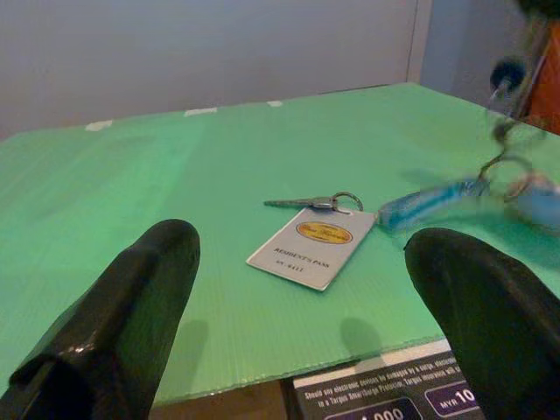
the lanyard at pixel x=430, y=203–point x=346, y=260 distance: 7 centimetres
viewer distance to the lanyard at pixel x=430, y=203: 23 centimetres
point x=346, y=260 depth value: 21 centimetres
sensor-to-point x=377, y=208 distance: 26 centimetres
